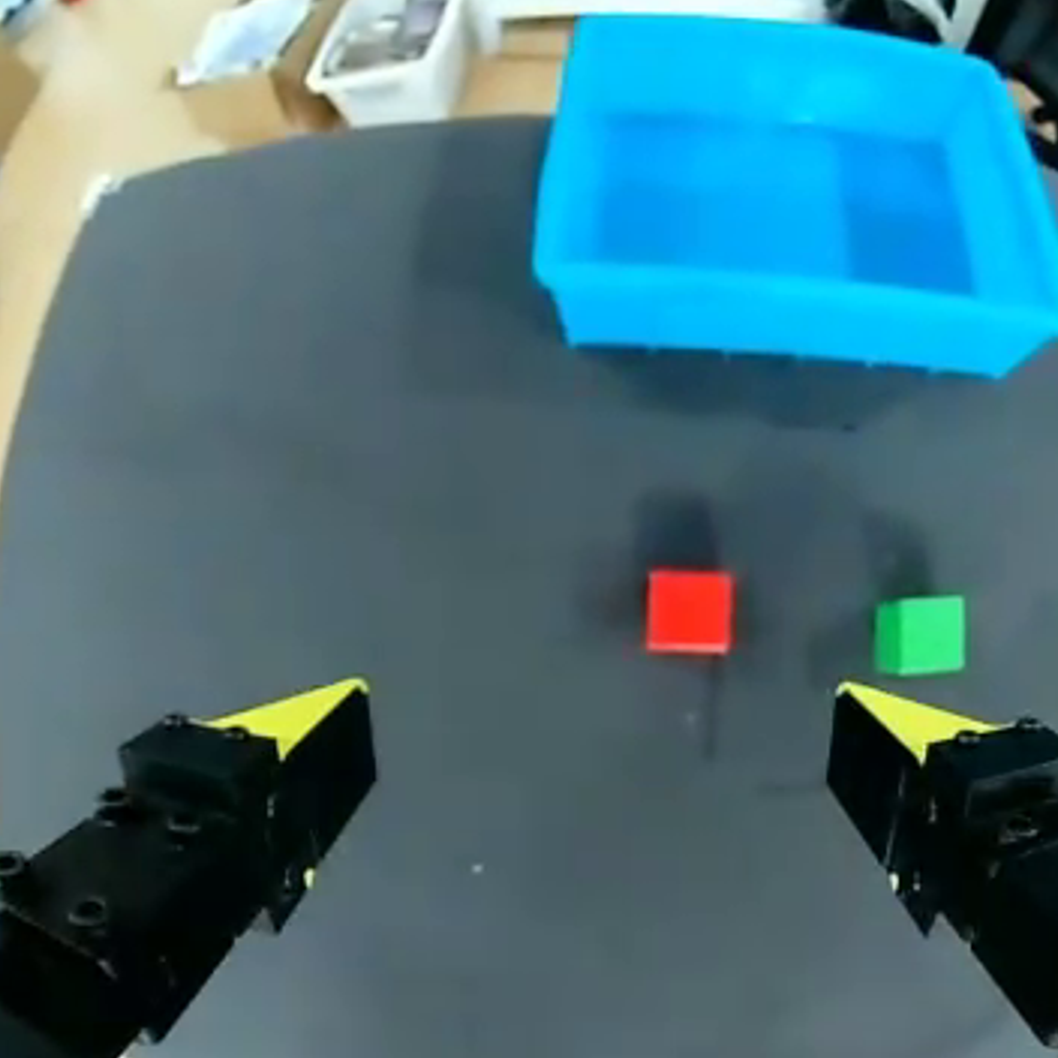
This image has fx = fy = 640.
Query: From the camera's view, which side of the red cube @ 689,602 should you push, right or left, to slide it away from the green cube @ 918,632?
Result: Right.
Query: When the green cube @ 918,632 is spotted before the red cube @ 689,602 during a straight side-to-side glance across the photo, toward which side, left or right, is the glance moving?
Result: Left.
